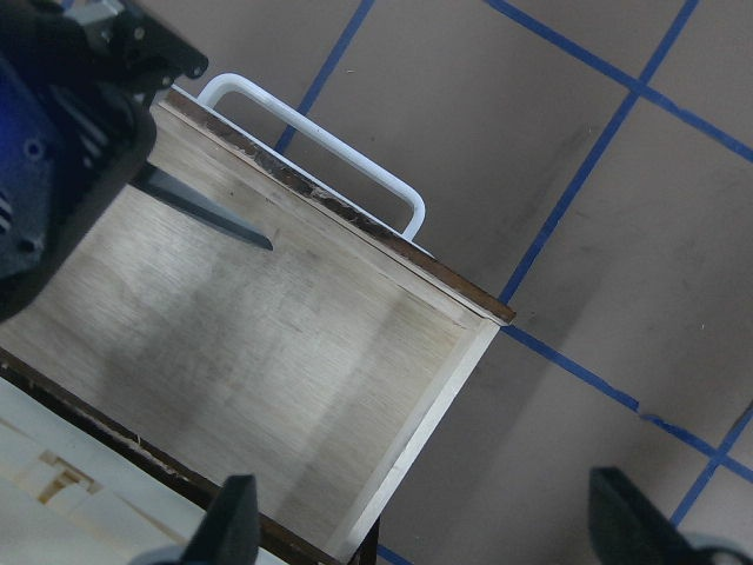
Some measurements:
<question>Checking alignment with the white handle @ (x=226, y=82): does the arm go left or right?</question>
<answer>left</answer>
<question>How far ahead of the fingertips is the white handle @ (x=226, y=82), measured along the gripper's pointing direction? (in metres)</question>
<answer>0.211</answer>
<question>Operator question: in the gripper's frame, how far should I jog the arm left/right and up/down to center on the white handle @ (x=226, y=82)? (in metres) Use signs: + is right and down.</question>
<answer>[-0.112, -0.170]</answer>
